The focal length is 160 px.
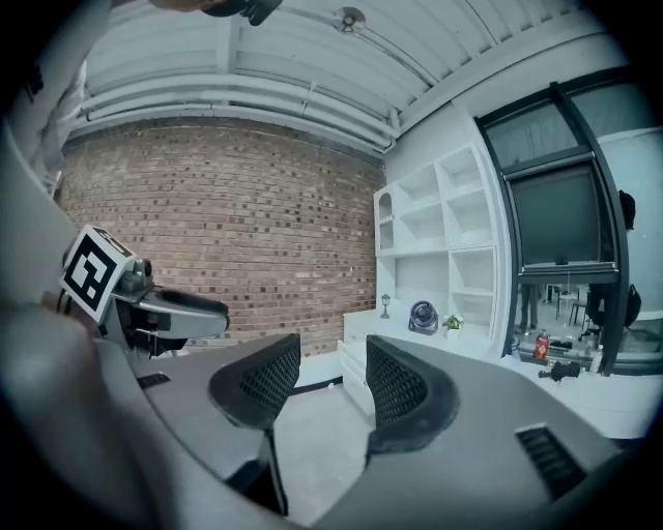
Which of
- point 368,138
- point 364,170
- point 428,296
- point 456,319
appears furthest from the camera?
point 364,170

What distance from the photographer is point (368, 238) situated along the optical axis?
1.617 metres

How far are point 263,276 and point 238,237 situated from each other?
14.06 inches

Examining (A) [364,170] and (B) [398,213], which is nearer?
(B) [398,213]

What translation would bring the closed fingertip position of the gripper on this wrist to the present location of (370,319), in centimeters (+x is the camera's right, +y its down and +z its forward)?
(30.8, 42.1, 105.7)

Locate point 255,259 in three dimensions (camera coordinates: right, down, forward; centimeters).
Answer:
(-58.7, 0.2, 113.2)

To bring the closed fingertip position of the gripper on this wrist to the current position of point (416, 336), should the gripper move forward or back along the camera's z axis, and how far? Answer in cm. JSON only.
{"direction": "forward", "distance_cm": 67.6}

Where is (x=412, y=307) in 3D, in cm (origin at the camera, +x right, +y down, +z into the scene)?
(50.8, 30.8, 89.7)

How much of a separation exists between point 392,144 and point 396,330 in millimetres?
1856

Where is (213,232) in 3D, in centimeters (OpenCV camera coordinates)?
(-88.0, -19.9, 99.9)

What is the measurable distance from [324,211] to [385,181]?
991 mm

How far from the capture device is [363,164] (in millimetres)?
1652

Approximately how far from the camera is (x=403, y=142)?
150.3 cm

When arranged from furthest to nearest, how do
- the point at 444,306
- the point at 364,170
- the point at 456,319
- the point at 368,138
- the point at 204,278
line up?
the point at 364,170, the point at 368,138, the point at 444,306, the point at 204,278, the point at 456,319

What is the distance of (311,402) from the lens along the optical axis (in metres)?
1.031

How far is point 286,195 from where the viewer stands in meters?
1.257

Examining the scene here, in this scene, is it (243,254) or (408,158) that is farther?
(408,158)

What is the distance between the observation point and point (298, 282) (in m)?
1.278

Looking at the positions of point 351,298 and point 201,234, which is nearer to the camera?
point 201,234

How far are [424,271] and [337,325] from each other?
0.946 metres

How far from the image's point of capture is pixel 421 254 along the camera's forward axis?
115.8 cm

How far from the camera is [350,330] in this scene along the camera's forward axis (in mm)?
1188

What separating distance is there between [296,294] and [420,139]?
6.563ft

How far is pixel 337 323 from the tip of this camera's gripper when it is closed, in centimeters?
141.7

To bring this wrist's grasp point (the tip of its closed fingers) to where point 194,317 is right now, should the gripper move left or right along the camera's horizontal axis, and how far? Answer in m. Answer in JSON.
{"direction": "left", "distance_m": 0.129}

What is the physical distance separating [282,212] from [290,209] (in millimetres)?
77

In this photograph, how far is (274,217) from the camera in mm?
1206
